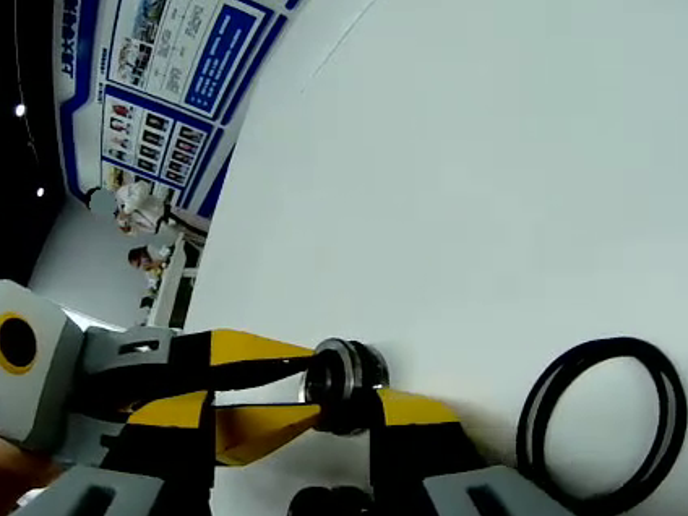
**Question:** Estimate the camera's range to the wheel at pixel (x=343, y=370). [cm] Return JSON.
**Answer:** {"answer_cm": 13.1}

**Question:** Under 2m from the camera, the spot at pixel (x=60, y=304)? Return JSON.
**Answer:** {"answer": false}

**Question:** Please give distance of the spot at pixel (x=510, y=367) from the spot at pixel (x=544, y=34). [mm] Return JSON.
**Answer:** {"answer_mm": 132}

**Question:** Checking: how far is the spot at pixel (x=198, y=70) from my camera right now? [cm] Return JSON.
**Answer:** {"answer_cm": 209.8}

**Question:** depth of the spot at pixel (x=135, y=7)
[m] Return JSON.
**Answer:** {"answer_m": 1.529}

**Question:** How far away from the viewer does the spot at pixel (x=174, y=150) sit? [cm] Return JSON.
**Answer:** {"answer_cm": 284.1}

